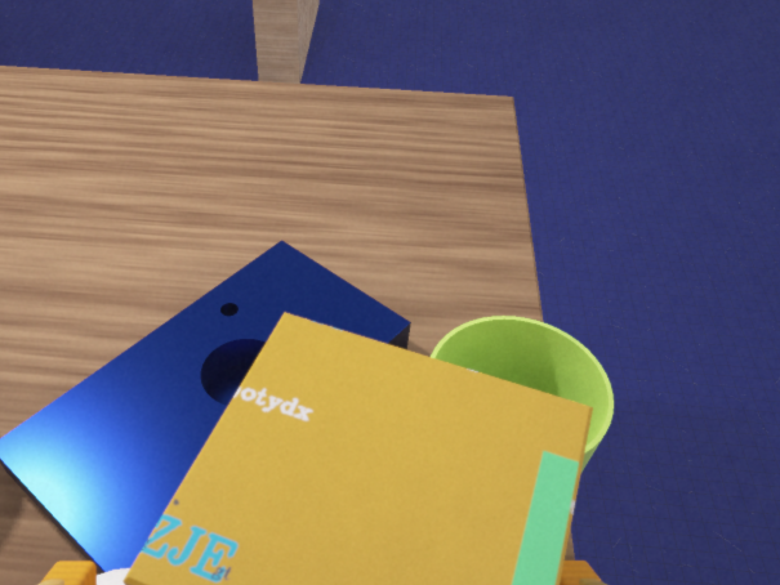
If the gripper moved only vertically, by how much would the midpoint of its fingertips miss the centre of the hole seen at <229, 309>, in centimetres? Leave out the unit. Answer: 21.2
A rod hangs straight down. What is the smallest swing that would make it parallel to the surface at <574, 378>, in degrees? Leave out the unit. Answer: 1
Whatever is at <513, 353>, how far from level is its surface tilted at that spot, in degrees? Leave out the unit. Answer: 89
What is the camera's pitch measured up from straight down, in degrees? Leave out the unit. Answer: 44
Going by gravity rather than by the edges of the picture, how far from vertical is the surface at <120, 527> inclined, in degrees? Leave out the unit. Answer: 90
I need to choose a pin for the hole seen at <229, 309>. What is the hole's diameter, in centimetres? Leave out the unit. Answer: 1.0
